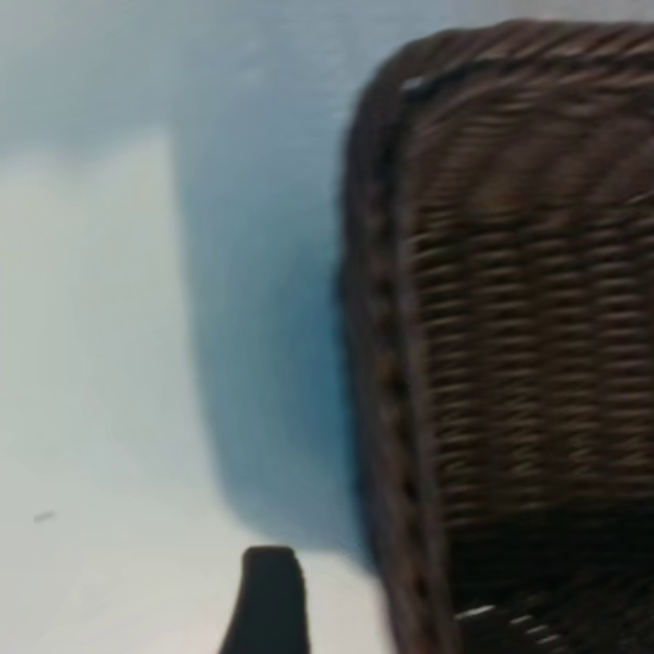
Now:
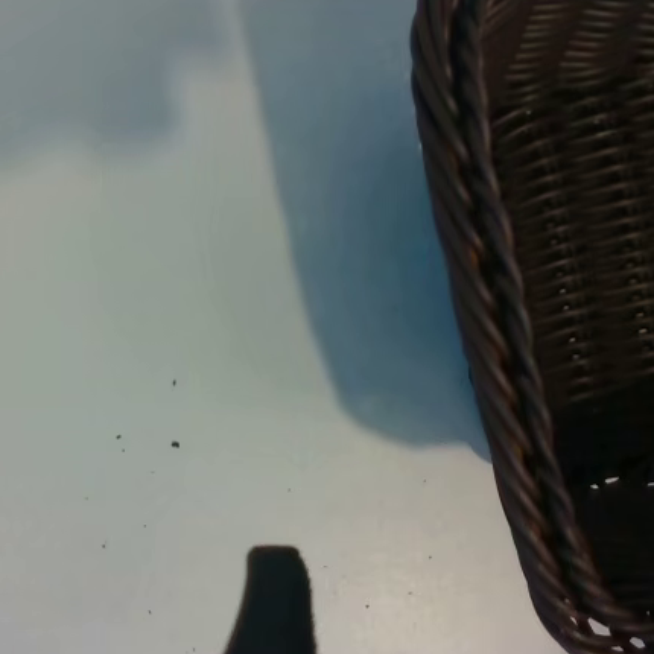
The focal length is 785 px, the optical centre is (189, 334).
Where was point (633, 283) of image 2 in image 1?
[517, 418]
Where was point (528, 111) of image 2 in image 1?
[434, 237]
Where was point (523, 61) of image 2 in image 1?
[439, 189]
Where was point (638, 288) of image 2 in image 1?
[522, 423]
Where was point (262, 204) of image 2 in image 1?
[169, 284]
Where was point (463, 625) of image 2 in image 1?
out of view
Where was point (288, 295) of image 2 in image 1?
[183, 381]
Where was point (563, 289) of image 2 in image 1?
[450, 414]
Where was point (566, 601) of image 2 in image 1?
out of view
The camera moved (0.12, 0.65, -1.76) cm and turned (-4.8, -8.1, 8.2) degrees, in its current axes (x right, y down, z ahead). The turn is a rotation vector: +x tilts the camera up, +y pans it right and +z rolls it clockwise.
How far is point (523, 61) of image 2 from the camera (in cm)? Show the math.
In image 1: (439, 189)
Lens distortion: small
Corrected for the turn = (439, 189) rotated by (4.8, 8.1, -8.2) degrees = (544, 64)
Shift in x = 544 - 523 = 21 px
Pixels from centre = 544 - 189 = 355 px
Depth = (focal length · move right - pixels from centre · move ahead) / shift = (785 · 0.12 - 355 · (-1.76)) / 21 = (94.2 - (-624.8)) / 21 = 719 / 21 = 34.2 cm
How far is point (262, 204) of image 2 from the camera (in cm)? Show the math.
In image 1: (169, 284)
Lens distortion: small
Corrected for the turn = (169, 284) rotated by (4.8, 8.1, -8.2) degrees = (269, 213)
Shift in y = 213 - 204 = 9 px, too small to triangulate
Depth by eye ≈ 37.1 cm
